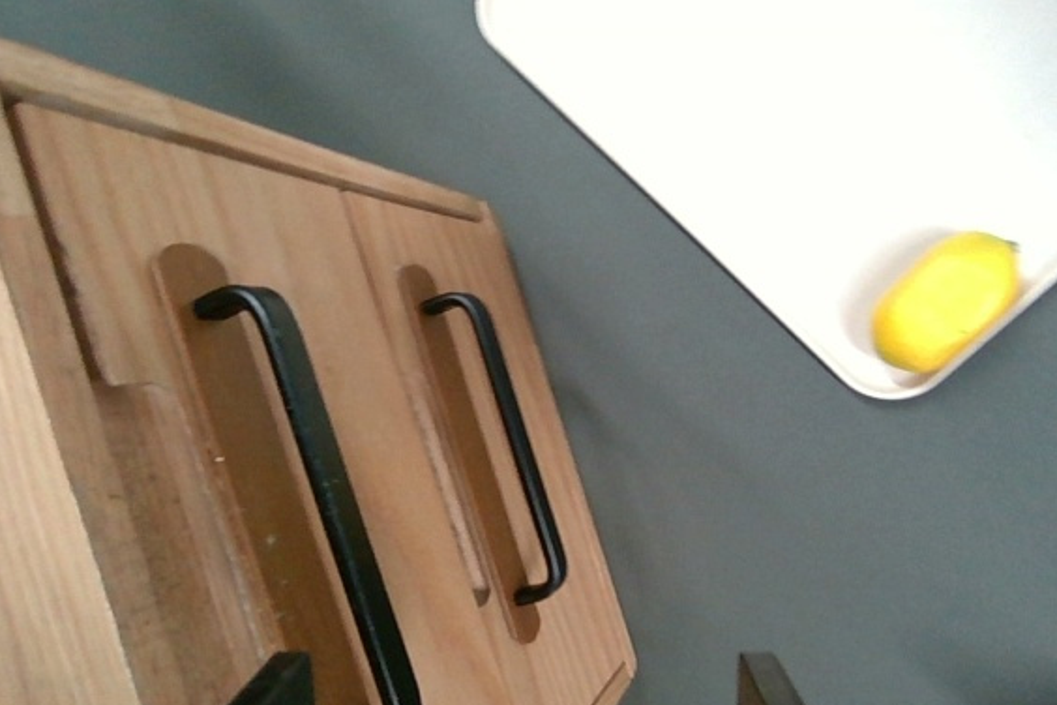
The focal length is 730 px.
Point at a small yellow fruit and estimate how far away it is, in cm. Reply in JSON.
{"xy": [964, 282], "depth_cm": 36.2}
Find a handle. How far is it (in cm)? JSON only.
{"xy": [223, 304], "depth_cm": 24.0}
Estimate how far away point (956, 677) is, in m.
0.434
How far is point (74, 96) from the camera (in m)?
0.230
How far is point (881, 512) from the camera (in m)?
0.437
